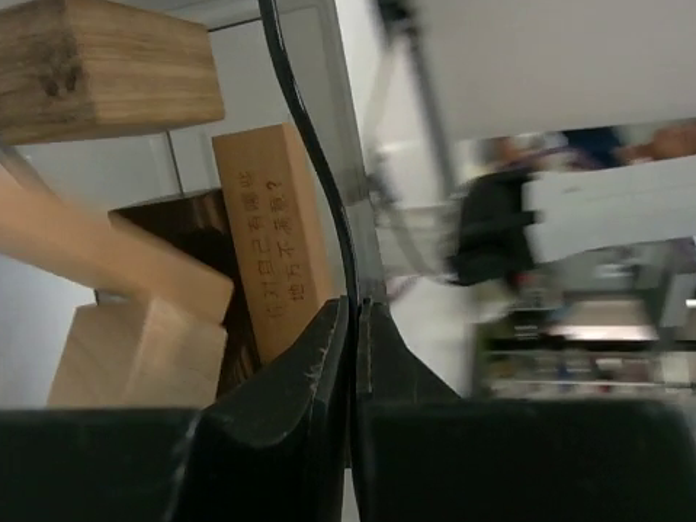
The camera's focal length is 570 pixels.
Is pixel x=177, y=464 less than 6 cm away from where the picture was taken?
yep

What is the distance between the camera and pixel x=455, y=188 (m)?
0.910 m

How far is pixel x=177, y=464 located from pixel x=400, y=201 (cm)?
64.5 cm

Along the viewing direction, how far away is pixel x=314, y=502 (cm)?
7.6 cm

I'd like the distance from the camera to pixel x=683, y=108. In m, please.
0.717 m

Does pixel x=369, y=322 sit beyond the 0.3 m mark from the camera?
nope

